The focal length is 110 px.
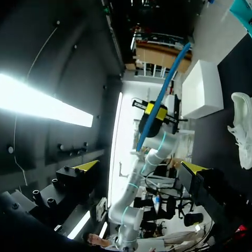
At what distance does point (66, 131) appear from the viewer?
289.4cm

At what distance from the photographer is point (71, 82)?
2743mm

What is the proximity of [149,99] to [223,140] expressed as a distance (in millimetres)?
4525

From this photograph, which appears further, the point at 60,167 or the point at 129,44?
the point at 129,44

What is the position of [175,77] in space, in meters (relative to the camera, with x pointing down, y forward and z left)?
(-2.147, 4.240, -2.175)

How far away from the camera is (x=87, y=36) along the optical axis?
257.4 cm

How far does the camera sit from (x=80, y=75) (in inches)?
119.55

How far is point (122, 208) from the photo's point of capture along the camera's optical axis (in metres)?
0.471

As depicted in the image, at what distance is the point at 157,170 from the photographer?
4.116 meters

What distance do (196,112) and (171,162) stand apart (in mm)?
2757

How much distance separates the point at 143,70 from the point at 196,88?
4975mm

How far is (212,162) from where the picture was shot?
481 mm

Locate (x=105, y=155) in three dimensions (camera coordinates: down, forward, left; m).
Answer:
(1.354, 5.035, 0.964)

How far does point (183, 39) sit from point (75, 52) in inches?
127.12

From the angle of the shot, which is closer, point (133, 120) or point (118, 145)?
point (133, 120)

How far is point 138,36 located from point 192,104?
3105 millimetres

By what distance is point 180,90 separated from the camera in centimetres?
354.8

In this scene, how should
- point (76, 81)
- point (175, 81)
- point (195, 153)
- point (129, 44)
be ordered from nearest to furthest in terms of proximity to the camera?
1. point (195, 153)
2. point (76, 81)
3. point (129, 44)
4. point (175, 81)

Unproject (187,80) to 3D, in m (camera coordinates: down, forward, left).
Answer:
(-0.359, 0.714, -0.465)

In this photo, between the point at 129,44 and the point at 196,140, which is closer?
the point at 196,140

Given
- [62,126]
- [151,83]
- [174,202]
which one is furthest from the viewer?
[151,83]

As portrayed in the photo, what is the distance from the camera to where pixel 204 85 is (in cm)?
45.1

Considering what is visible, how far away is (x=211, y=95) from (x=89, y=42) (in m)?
3.965
